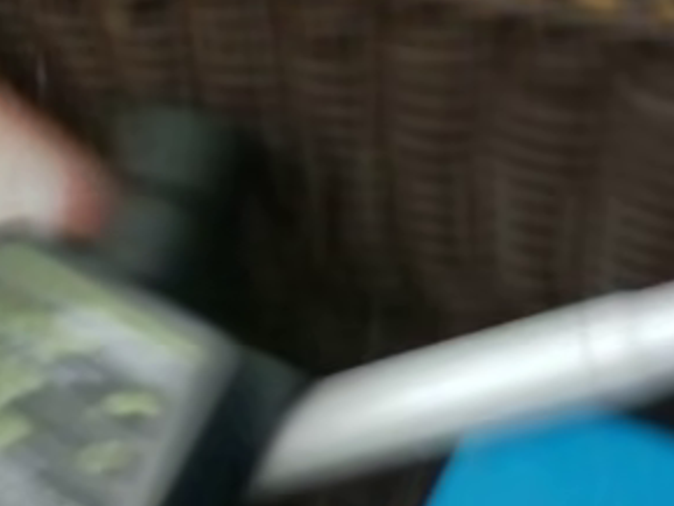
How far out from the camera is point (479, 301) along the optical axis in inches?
14.53

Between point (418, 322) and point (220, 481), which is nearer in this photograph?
point (220, 481)

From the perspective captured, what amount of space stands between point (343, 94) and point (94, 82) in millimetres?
73

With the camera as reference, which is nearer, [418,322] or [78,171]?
[78,171]

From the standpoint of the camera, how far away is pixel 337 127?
1.085ft

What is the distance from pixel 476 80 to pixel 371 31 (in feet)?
0.08

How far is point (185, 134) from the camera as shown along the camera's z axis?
1.068 ft

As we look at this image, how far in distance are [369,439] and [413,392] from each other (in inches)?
0.62

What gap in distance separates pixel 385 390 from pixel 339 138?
0.06 m

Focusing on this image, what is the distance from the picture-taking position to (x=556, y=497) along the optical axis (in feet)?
1.02

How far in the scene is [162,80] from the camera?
0.34 m

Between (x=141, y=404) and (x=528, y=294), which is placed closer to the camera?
(x=141, y=404)

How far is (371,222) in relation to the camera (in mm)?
358

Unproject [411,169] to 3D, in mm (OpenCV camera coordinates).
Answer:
(17, -20, 331)

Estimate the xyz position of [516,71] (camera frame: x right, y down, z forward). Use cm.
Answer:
(3.7, -3.7, 29.3)

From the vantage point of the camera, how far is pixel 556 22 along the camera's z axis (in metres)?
0.28

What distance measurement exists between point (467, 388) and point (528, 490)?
1.03 inches

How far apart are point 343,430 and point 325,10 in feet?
0.31

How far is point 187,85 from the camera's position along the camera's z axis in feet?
1.12

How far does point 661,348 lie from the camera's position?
29.8 cm

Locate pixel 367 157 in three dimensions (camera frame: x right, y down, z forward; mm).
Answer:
(7, -23, 335)
